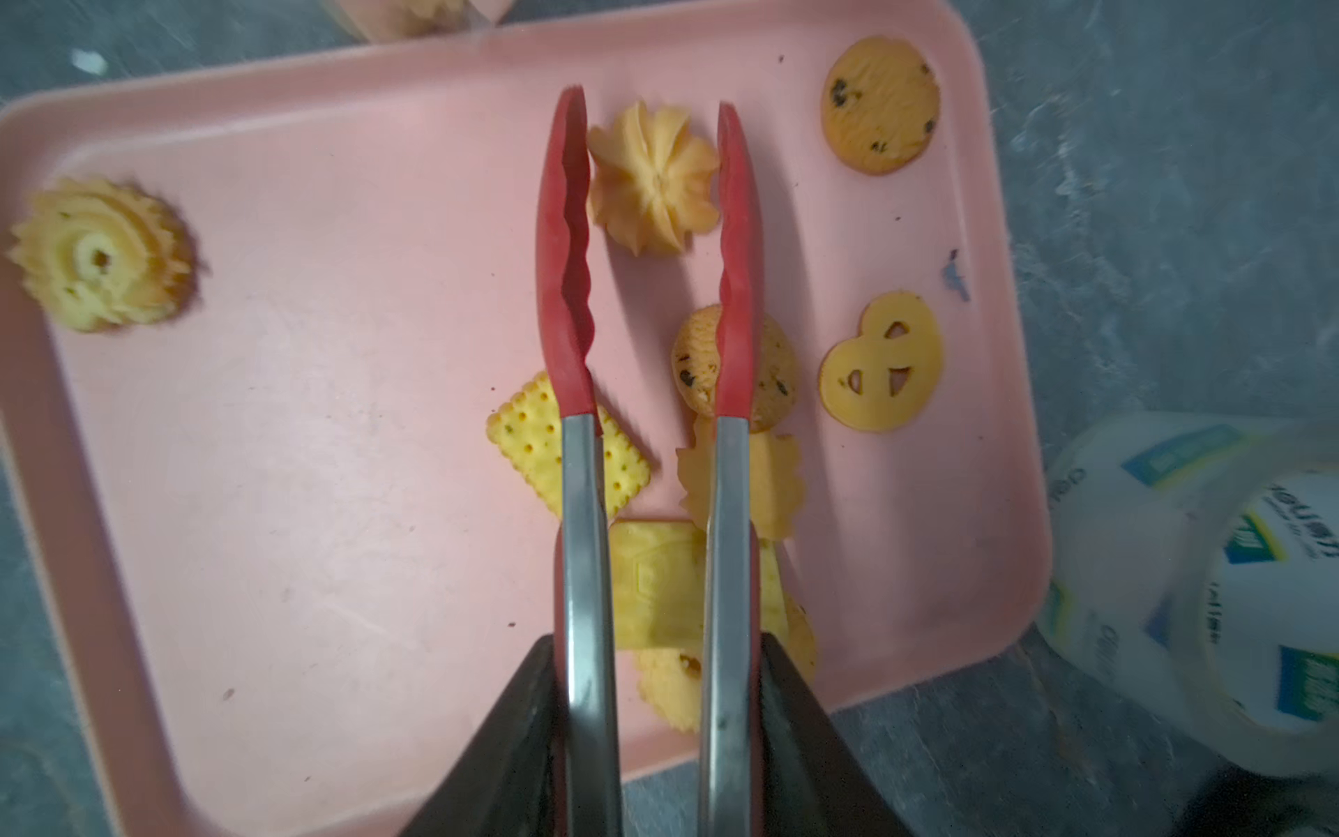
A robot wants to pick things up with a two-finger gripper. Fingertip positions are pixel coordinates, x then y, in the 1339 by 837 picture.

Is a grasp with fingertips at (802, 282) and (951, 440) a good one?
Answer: Yes

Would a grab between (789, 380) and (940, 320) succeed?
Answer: No

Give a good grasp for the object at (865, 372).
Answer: [[818, 308], [930, 425]]

